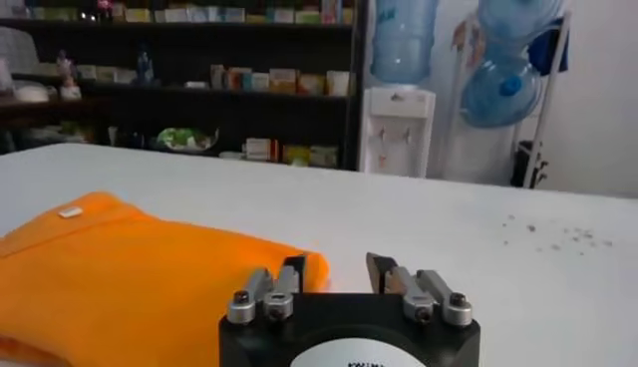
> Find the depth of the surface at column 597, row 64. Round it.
1.5 m
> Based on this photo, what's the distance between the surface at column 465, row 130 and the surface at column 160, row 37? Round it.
1.8 m
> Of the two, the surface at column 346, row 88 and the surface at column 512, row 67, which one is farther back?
the surface at column 346, row 88
